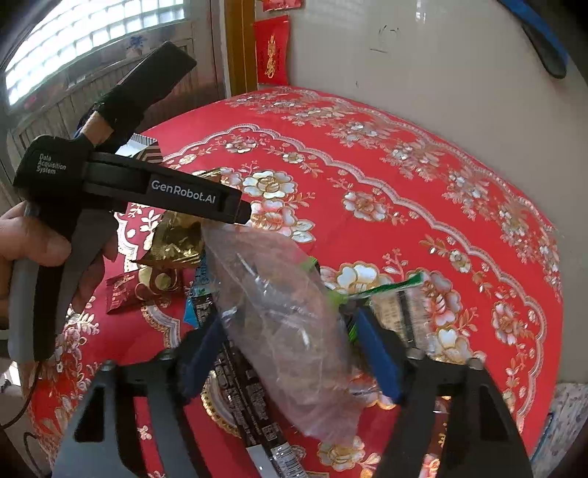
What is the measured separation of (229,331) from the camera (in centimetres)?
9.8

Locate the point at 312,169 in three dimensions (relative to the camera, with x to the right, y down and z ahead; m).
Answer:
(0.025, -0.096, 0.264)

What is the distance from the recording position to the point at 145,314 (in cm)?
15.1

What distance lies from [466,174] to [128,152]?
618 mm

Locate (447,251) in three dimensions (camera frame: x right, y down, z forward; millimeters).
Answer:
(157, 3, 189)

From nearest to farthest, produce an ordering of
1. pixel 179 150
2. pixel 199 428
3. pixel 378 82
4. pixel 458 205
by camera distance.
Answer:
pixel 199 428 < pixel 458 205 < pixel 179 150 < pixel 378 82

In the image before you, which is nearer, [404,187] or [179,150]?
[404,187]

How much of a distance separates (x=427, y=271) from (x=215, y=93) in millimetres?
831

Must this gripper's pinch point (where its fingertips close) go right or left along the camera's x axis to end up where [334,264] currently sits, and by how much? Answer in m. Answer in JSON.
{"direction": "right", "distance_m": 0.034}

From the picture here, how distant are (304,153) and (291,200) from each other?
0.101 m

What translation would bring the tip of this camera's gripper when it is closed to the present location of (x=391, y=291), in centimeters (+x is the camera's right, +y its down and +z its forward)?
(6.7, -0.7, 1.2)

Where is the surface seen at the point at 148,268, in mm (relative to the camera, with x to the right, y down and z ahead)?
(-121, 17, 163)

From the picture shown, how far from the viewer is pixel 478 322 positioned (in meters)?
0.141

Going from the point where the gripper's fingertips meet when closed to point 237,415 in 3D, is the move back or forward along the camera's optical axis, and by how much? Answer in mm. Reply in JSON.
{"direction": "back", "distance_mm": 31}

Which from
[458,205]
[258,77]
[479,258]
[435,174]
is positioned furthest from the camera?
[258,77]

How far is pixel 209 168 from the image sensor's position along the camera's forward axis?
26.8 cm

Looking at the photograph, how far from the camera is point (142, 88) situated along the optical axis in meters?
0.072

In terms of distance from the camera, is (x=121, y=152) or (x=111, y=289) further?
(x=121, y=152)

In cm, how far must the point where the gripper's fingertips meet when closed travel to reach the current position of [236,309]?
4.2

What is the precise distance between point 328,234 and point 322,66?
0.556m

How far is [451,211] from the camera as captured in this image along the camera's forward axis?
22.6 centimetres

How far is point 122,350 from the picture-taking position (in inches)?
5.10

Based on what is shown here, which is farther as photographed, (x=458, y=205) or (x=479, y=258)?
(x=458, y=205)

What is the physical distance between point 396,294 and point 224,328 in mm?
110

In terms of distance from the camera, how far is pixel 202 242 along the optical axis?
4.65 inches

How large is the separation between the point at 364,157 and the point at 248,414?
1.035ft

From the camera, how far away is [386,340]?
0.083 metres
